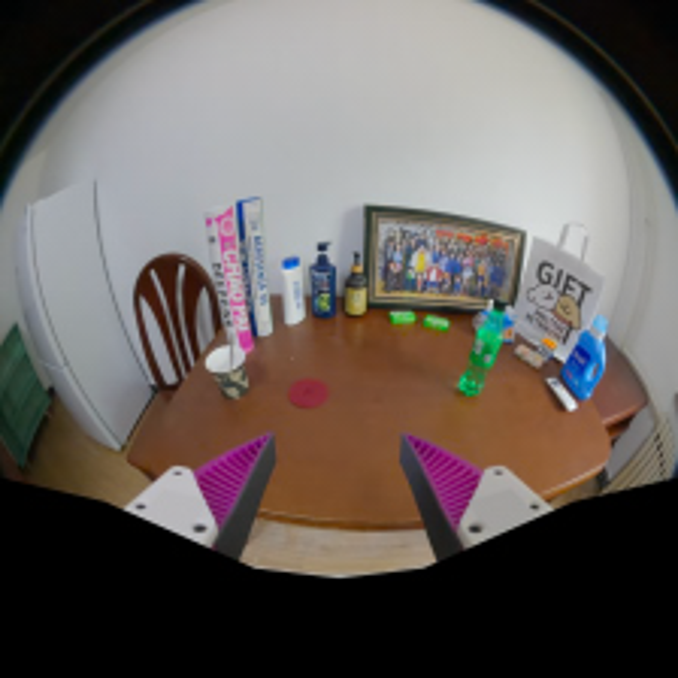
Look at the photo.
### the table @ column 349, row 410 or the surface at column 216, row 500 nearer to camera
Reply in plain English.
Between the table @ column 349, row 410 and the surface at column 216, row 500, the one that comes first in depth is the surface at column 216, row 500.

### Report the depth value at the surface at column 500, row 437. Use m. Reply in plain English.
Measured from the camera, the surface at column 500, row 437 is 0.466 metres away.

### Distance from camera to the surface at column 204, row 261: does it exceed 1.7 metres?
No

